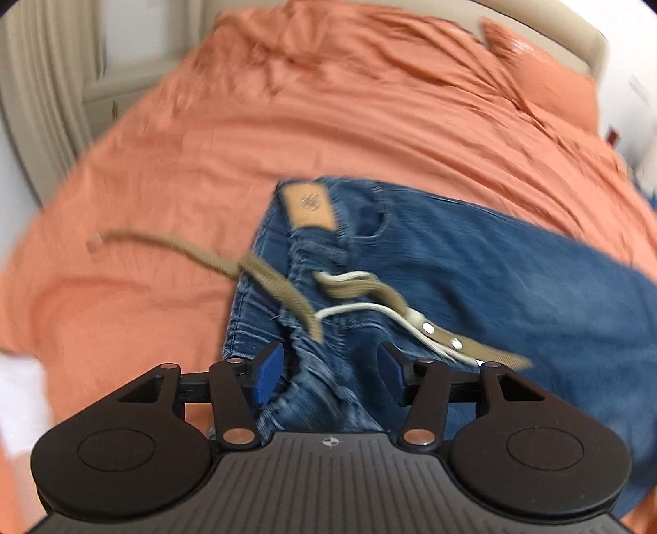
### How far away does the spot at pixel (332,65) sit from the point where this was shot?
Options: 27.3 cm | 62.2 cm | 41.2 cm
62.2 cm

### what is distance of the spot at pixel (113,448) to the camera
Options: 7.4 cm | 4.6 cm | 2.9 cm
4.6 cm

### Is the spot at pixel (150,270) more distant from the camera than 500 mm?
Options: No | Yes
No

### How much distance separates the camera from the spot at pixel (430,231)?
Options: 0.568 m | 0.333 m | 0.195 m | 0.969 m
0.333 m

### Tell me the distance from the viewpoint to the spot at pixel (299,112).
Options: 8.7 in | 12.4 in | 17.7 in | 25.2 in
17.7 in

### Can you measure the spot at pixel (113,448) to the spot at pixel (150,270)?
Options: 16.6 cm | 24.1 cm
24.1 cm

